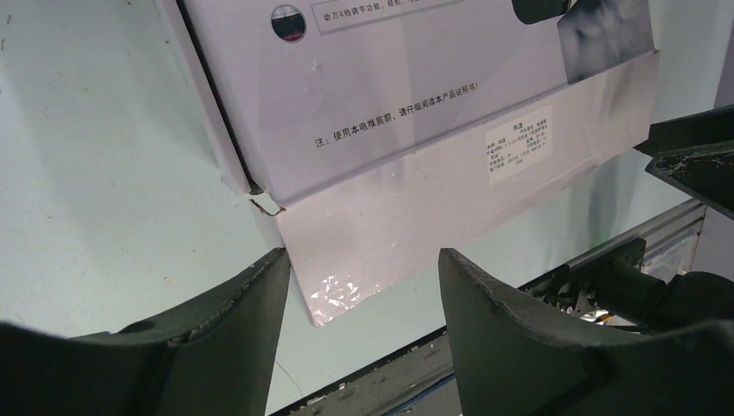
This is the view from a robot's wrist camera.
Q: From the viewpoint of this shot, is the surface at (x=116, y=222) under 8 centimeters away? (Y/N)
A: N.
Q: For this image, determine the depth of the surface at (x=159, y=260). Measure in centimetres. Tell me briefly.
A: Roughly 21.5 centimeters from the viewpoint.
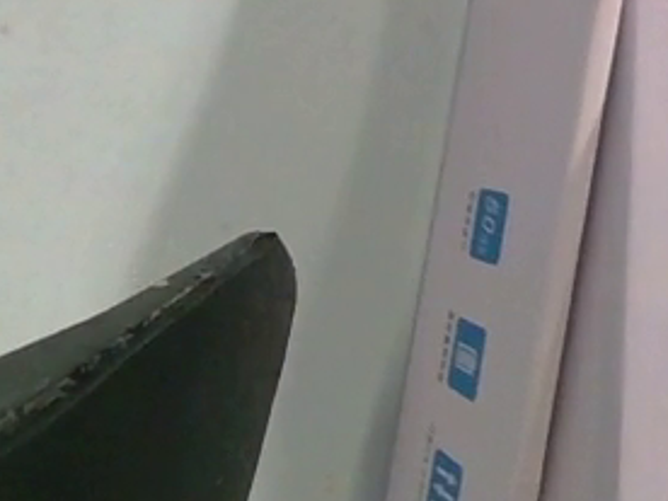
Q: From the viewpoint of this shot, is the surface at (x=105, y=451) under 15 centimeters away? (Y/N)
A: Y.
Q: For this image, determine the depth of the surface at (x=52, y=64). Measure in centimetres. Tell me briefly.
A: Roughly 22.2 centimeters from the viewpoint.
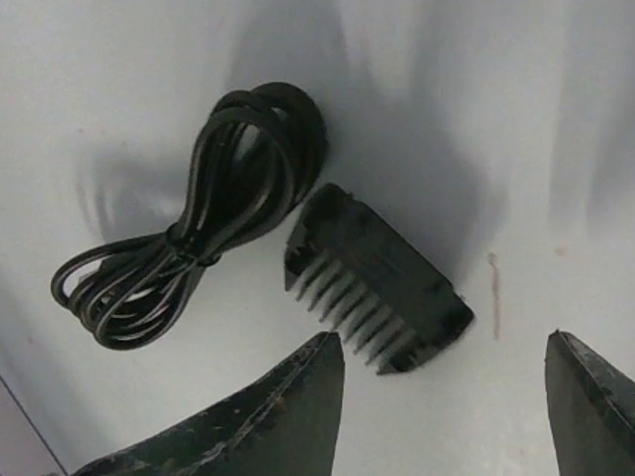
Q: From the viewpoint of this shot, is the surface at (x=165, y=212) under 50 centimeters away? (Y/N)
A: Y.
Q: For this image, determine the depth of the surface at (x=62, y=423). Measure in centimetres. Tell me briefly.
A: Roughly 28.2 centimeters from the viewpoint.
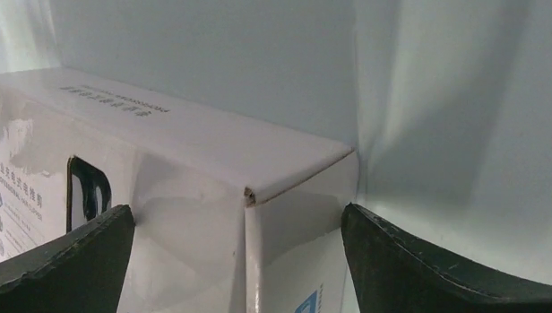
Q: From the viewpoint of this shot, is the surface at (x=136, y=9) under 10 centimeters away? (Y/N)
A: N.
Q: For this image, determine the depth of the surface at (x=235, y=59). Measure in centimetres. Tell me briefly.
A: Roughly 18.0 centimeters from the viewpoint.
